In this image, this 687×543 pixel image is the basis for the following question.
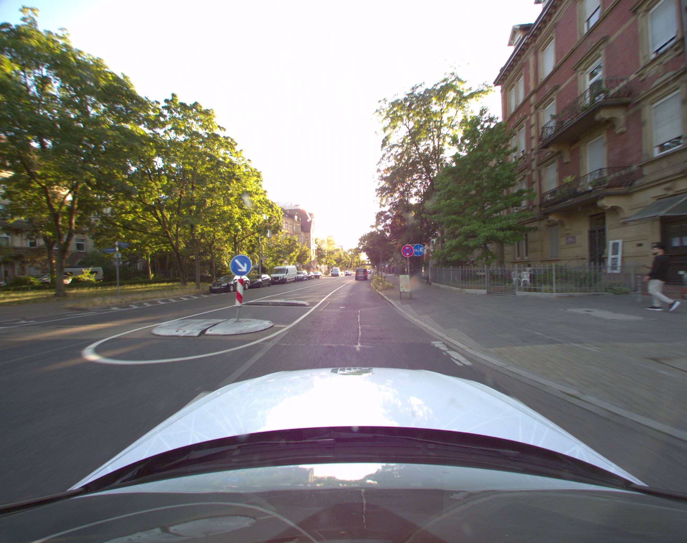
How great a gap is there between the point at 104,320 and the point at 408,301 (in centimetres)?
1243

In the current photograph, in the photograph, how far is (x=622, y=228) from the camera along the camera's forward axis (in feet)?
35.6

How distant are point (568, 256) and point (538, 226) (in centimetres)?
293

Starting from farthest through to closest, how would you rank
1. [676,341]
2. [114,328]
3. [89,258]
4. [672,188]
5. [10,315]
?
[89,258] → [10,315] → [672,188] → [114,328] → [676,341]

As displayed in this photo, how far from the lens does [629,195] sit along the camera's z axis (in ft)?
34.5

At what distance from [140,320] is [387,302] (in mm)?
10536

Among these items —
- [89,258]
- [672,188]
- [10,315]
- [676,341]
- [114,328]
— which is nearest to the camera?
[676,341]

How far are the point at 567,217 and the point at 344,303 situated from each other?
41.5 feet

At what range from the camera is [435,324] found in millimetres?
7707

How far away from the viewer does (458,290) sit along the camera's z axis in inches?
553

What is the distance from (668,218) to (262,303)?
630 inches

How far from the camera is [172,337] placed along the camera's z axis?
6.20 metres

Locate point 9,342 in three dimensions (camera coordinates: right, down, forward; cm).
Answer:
(-847, 180, 642)

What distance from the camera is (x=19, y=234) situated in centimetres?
3380

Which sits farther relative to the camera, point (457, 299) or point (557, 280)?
point (557, 280)

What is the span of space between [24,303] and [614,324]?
25416mm

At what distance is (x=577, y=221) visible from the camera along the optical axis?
13237mm

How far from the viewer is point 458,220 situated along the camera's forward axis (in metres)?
15.9

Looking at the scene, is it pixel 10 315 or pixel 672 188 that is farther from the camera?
pixel 10 315

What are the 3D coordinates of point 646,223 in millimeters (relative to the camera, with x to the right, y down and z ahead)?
(11484, -1777, 9895)

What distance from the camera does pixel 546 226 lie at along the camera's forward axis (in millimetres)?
15689

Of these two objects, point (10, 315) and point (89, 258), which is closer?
point (10, 315)

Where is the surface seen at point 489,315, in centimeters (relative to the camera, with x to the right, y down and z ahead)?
(438, 140, 794)
